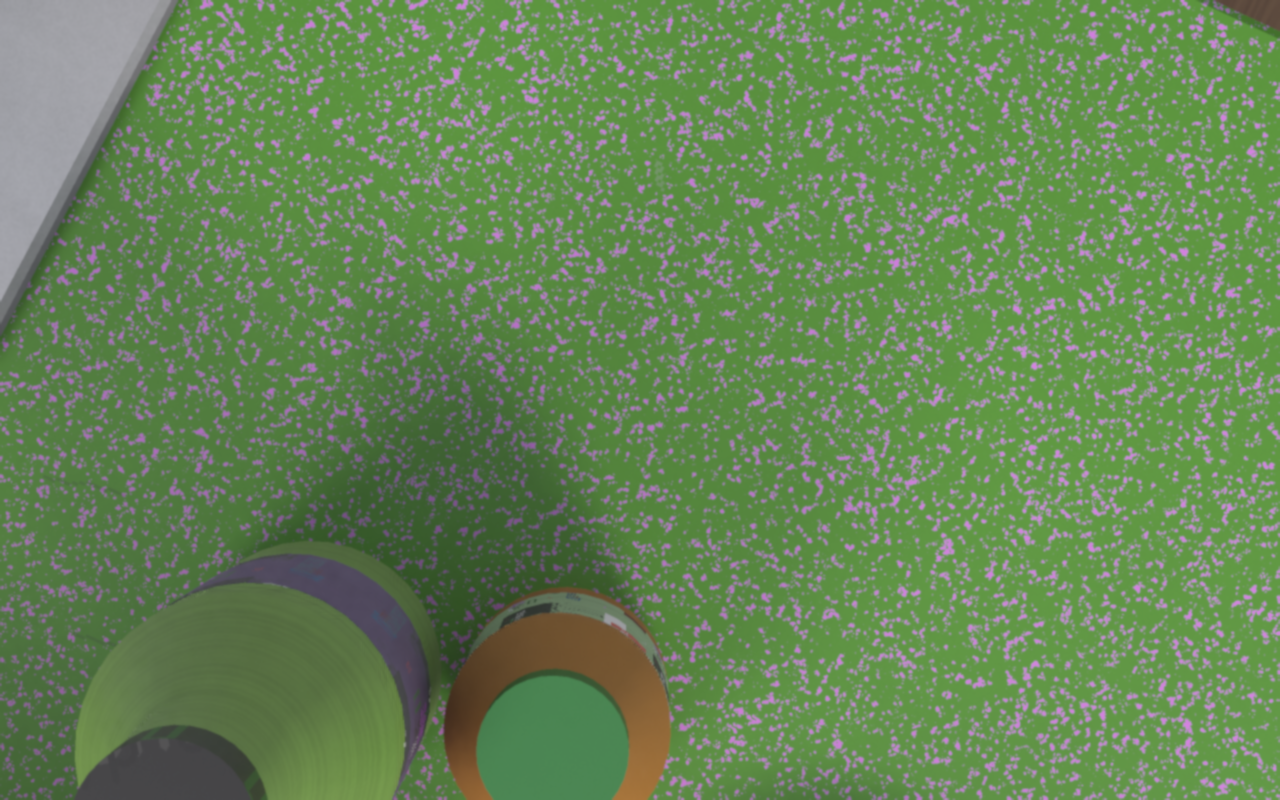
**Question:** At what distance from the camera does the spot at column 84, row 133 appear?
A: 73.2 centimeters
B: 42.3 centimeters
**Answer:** A: 73.2 centimeters

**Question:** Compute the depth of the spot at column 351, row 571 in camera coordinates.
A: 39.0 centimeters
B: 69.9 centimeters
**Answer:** B: 69.9 centimeters

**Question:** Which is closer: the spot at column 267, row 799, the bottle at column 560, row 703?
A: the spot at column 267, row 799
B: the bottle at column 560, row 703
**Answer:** A: the spot at column 267, row 799

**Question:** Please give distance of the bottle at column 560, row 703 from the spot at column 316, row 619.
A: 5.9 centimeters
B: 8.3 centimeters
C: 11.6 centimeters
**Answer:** A: 5.9 centimeters

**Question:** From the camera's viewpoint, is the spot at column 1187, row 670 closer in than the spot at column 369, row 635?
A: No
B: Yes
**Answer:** A: No

